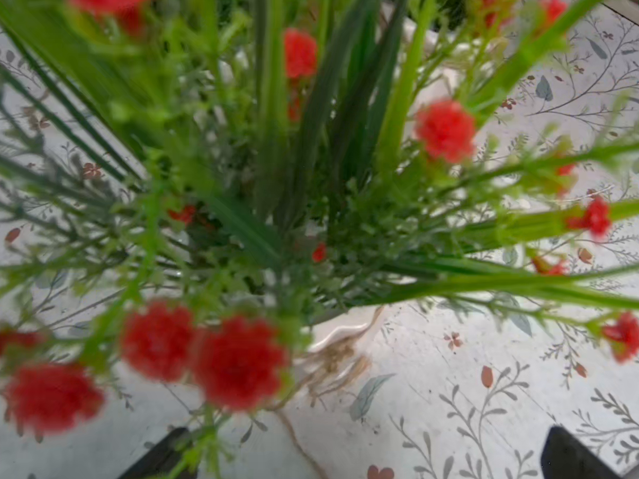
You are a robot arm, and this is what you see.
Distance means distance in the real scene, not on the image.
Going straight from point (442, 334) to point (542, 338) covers 64 mm.
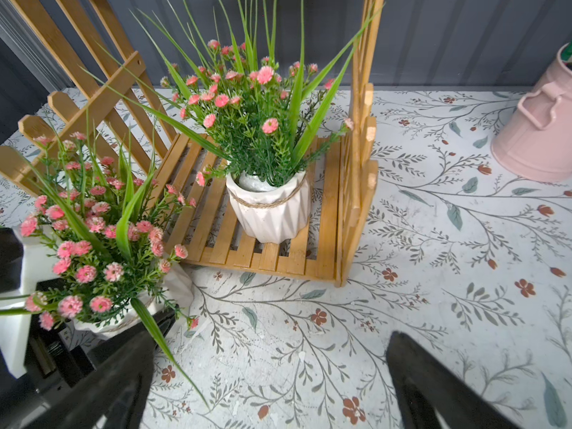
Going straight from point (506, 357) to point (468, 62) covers 444 mm.
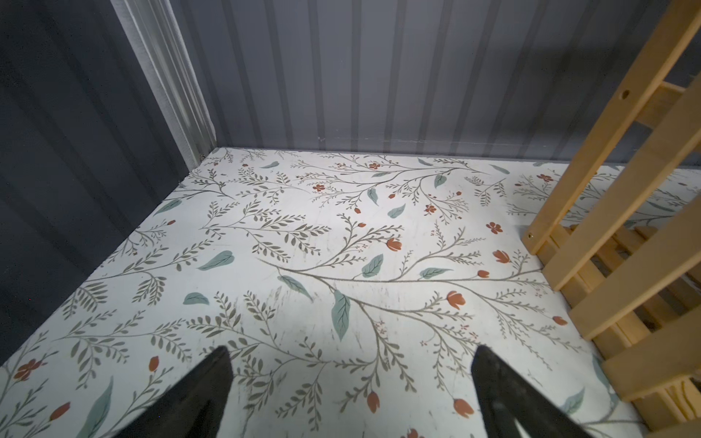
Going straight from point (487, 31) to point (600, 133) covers 220 mm.
